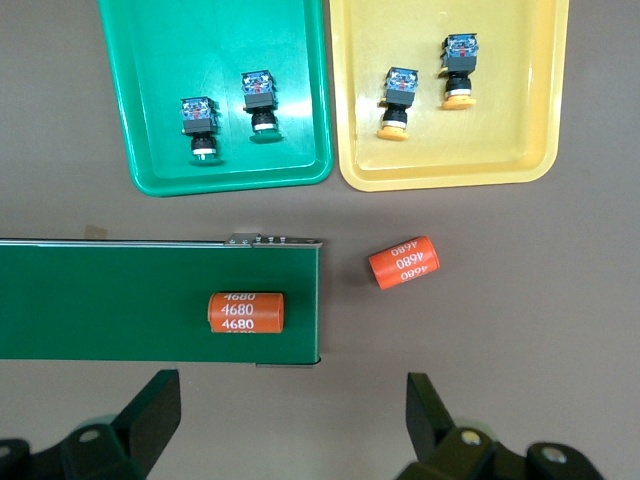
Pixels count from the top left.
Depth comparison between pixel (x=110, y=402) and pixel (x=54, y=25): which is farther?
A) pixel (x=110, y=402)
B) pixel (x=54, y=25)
A
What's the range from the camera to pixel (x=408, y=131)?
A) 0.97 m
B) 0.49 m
B
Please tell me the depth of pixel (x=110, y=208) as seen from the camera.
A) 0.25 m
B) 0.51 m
B
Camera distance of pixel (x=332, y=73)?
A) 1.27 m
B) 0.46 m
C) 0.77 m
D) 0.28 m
B
